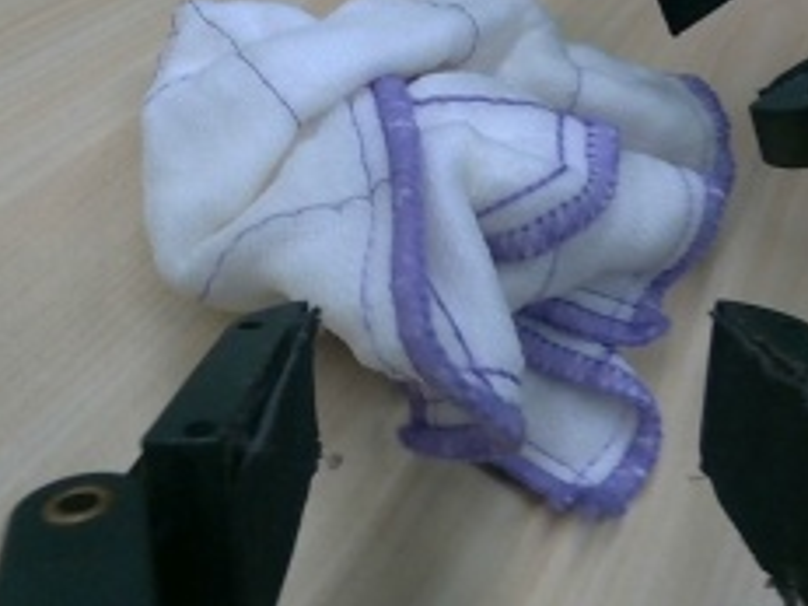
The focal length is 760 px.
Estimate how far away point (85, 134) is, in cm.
18.7
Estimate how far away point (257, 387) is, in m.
0.077
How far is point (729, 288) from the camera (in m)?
0.200
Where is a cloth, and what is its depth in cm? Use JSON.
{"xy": [421, 169], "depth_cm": 12.4}
